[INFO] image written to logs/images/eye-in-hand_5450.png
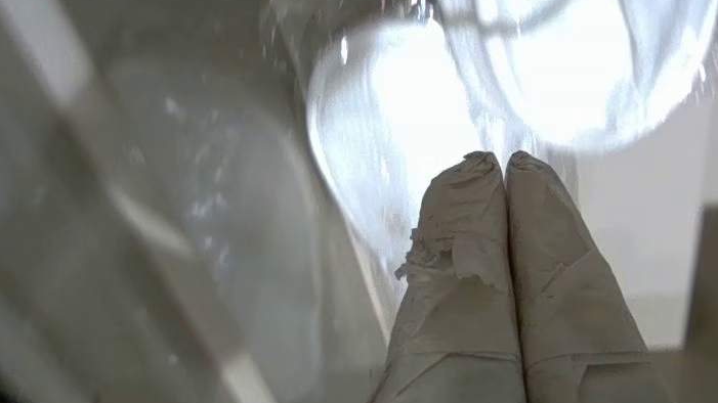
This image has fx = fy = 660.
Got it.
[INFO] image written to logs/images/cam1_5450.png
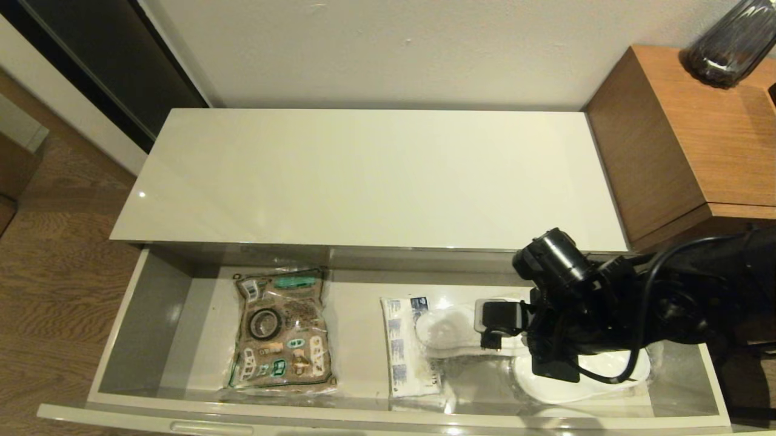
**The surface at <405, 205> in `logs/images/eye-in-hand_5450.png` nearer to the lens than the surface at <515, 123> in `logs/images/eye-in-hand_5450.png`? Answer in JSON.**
{"estimate": false}

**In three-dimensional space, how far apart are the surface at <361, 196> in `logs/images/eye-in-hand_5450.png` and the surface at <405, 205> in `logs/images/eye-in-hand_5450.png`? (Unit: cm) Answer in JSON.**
{"estimate_cm": 2.3}

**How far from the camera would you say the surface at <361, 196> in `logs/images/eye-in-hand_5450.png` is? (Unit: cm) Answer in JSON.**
{"estimate_cm": 34.4}

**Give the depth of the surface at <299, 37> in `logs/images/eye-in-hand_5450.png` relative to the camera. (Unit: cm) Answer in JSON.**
{"estimate_cm": 31.2}

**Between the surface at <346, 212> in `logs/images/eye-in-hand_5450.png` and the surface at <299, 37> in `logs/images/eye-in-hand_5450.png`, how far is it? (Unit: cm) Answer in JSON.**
{"estimate_cm": 9.5}

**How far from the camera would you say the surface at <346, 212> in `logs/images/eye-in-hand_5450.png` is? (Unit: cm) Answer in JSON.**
{"estimate_cm": 35.6}

